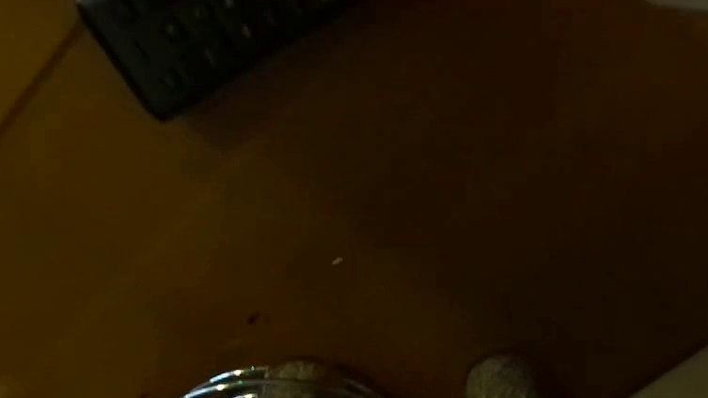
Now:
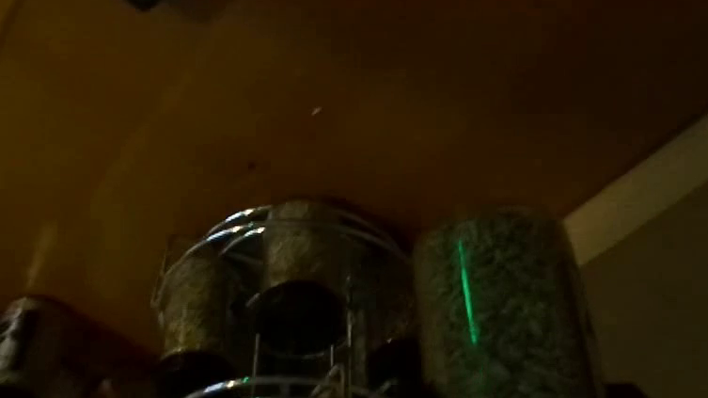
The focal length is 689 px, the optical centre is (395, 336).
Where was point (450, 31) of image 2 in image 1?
[497, 187]
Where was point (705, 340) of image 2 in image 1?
out of view
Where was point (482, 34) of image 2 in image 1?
[532, 193]
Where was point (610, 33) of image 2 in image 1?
[671, 205]
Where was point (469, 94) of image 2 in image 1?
[511, 259]
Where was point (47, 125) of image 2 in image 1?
[20, 251]
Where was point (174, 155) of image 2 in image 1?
[163, 300]
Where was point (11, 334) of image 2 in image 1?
out of view
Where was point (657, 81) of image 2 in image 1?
out of view
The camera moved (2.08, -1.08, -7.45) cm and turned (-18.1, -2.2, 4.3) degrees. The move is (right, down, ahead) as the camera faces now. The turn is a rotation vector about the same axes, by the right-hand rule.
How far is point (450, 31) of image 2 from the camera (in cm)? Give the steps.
Match in image 1: (497, 187)
Lens distortion: small
With the camera's turn undone = (497, 187) rotated by (18.1, 2.2, -4.3) degrees = (518, -78)
Shift in y = -78 − 31 = -109 px
Pixels from centre = -78 − 336 = -414 px
Depth = (focal length × move down − pixels from centre × move ahead) / shift = (689 × (-1.08) − (-414) × (-7.45)) / (-109) = (-744.12 − 3084.3) / (-109) = -3828.42 / (-109) = 35.1 cm
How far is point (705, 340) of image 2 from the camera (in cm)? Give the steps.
Match in image 1: out of view, so can't triangulate
Depth by eye ≈ 33.9 cm
